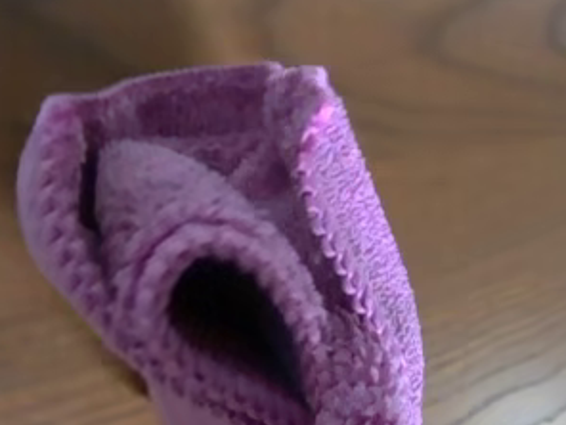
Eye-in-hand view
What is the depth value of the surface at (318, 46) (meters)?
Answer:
Estimated at 0.272m.
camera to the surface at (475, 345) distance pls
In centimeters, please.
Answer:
It's 31.4cm away.
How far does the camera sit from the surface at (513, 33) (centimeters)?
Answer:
It's about 36.9cm away.
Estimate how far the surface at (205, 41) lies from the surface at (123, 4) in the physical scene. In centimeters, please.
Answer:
Just about 3.2cm.
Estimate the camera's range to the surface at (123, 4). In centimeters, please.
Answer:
Around 22.0cm.
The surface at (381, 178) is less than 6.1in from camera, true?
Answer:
nope
